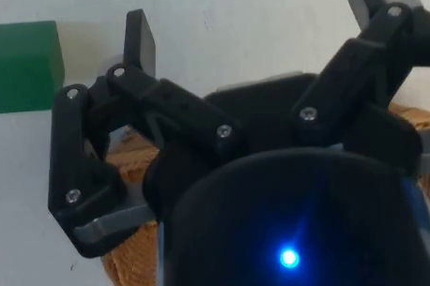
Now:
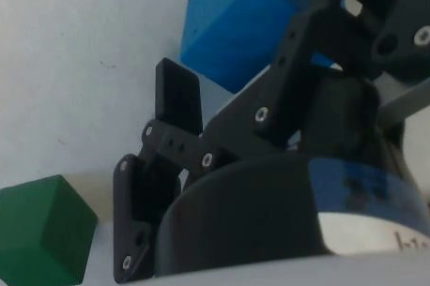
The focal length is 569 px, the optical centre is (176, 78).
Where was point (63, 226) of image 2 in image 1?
[54, 57]
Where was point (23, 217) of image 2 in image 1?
[23, 40]
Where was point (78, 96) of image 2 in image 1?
out of view
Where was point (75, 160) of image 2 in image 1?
[74, 9]
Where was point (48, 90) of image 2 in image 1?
out of view
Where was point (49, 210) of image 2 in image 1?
[49, 39]
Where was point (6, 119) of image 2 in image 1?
out of view
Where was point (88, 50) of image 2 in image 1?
out of view
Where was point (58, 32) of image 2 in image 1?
out of view
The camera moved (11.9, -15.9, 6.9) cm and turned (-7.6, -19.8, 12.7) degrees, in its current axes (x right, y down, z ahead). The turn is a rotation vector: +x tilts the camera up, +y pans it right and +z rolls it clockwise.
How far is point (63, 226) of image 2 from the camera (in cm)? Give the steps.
Match in image 1: (54, 57)
Lens distortion: small
With the camera's turn undone = (54, 57) rotated by (7.6, 19.8, -12.7) degrees = (241, -13)
Shift in y = -13 - 226 = -239 px
Pixels from centre = -13 - 78 = -91 px
Depth = (focal length * move down - pixels from centre * move ahead) / shift = (569 * (-15.9) - (-91) * 6.9) / (-239) = (-9047.1 - (-627.9)) / (-239) = -8419.2 / (-239) = 35.2 cm
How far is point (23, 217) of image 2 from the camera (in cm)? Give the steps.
Match in image 1: (23, 40)
Lens distortion: small
With the camera's turn undone = (23, 40) rotated by (7.6, 19.8, -12.7) degrees = (208, -22)
Shift in y = -22 - 217 = -239 px
Pixels from centre = -22 - 78 = -100 px
Depth = (focal length * move down - pixels from centre * move ahead) / shift = (569 * (-15.9) - (-100) * 6.9) / (-239) = (-9047.1 - (-690)) / (-239) = -8357.1 / (-239) = 35.0 cm
